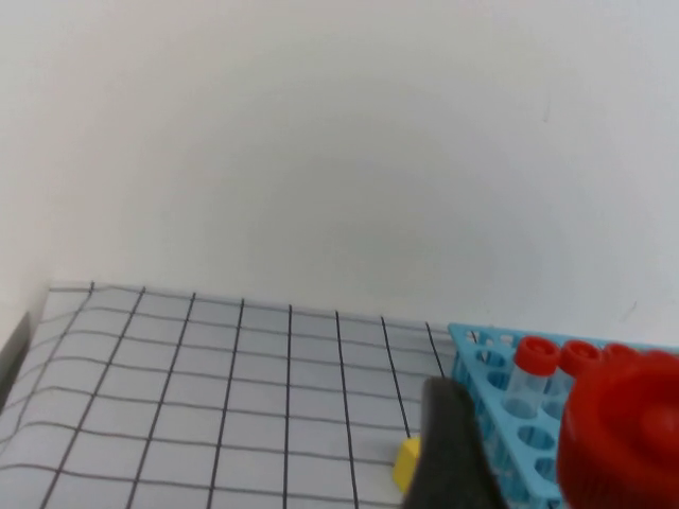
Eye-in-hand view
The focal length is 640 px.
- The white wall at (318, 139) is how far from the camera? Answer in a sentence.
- Measured from the camera, the white wall at (318, 139) is 24.3 inches away.
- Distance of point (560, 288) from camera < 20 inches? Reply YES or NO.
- NO.
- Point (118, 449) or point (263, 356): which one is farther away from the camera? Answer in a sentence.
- Seen from the camera, of point (118, 449) and point (263, 356) the further one is point (263, 356).
